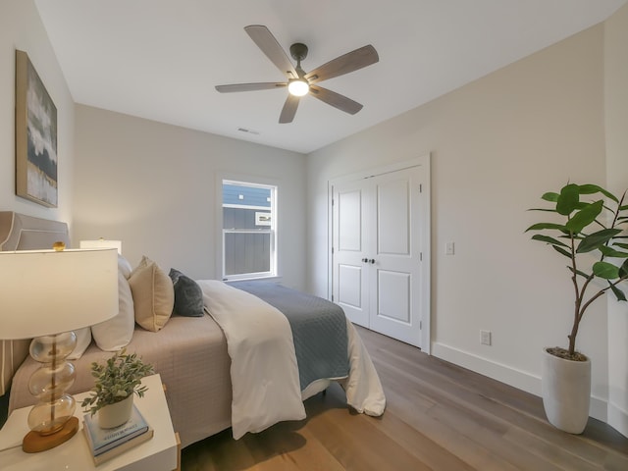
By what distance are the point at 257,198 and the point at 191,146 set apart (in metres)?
1.16

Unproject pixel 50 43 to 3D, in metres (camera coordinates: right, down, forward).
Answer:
(-1.89, -1.38, 1.95)

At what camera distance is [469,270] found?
2498 mm

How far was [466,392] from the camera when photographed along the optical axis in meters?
2.13

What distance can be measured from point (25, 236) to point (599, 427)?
3.41 meters

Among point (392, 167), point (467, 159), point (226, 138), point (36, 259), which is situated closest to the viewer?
point (36, 259)

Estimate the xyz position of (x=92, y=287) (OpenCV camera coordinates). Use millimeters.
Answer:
(-679, 161, 834)

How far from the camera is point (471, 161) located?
8.16ft

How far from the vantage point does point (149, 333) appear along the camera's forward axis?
1.51 meters

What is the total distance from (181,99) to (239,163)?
1219 millimetres

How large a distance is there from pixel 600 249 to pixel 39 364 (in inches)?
115

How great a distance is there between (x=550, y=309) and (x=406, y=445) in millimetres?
1478

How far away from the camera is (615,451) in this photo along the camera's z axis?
154 centimetres

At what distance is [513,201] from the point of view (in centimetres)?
222

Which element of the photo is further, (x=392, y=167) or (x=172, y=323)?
(x=392, y=167)

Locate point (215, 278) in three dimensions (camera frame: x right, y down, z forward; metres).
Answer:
(-1.33, 0.58, 3.68)

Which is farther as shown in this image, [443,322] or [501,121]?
[443,322]

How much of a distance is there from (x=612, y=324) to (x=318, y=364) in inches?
75.3

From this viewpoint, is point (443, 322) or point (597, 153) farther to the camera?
point (443, 322)

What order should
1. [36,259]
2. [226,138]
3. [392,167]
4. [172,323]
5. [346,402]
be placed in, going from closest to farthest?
[36,259] → [172,323] → [346,402] → [392,167] → [226,138]

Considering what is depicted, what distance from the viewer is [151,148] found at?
326 centimetres

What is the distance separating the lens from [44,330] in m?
0.75

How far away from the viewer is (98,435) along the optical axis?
898 mm
